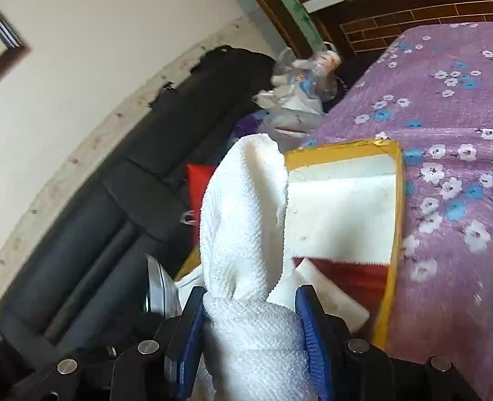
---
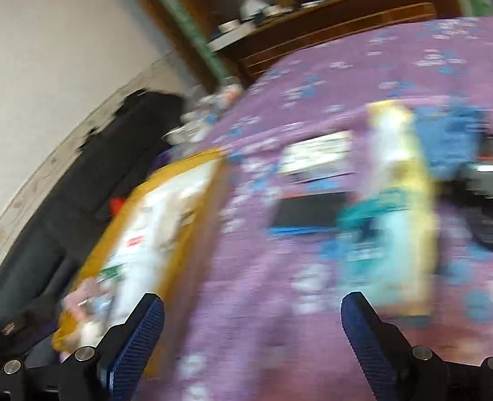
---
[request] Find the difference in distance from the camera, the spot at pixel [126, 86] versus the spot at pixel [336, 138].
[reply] Around 122.6 centimetres
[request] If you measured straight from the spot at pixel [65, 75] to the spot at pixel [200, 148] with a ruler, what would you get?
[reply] Around 130.6 centimetres
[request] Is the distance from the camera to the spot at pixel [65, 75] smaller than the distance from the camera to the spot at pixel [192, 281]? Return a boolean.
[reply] False
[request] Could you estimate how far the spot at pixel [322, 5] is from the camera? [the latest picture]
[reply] Around 93.3 centimetres
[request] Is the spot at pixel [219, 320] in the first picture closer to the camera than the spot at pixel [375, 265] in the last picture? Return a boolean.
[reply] True
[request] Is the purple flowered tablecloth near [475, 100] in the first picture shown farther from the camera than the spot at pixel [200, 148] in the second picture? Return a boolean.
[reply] False
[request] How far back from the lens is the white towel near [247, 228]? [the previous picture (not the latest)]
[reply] Around 11.8 centimetres
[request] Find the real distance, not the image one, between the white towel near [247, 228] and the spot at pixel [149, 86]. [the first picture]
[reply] Around 137.3 centimetres
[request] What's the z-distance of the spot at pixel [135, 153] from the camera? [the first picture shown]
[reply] Around 108.7 centimetres
